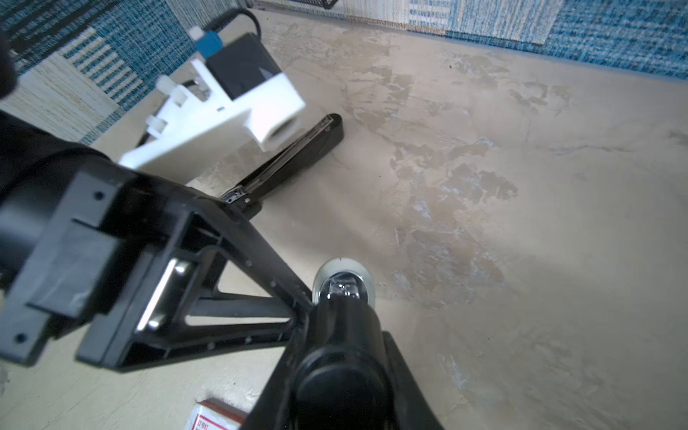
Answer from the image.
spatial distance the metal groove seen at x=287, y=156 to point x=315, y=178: 4.0 cm
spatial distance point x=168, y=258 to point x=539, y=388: 24.1 cm
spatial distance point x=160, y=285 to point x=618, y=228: 32.0 cm
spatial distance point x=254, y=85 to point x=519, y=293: 23.7 cm
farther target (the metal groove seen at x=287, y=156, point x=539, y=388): the metal groove seen at x=287, y=156
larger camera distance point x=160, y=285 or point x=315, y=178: point x=315, y=178
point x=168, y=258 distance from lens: 9.3 cm
